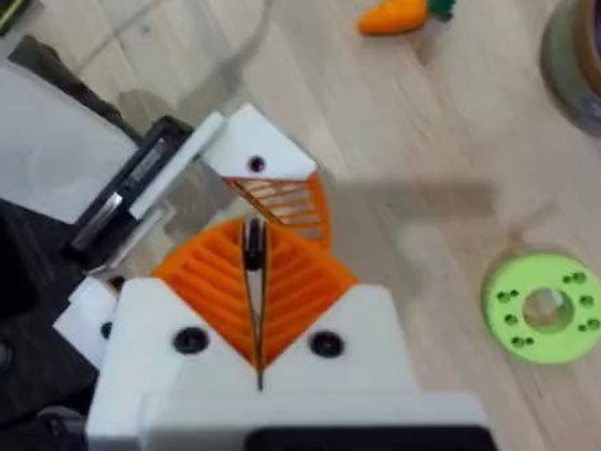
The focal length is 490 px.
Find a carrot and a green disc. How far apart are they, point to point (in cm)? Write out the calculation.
Carrot: at (404, 11), depth ≈ 39.2 cm
Green disc: at (554, 342), depth ≈ 39.2 cm
Offset across the image ≈ 28.9 cm
Depth offset = 39.2 - 39.2 = 0.0 cm
Straight-line distance = √(offset across the image² + depth offset²) = √(28.9² + 0.0²) = 28.9 cm
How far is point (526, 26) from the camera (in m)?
0.40
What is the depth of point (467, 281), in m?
0.42
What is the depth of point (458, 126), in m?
0.41
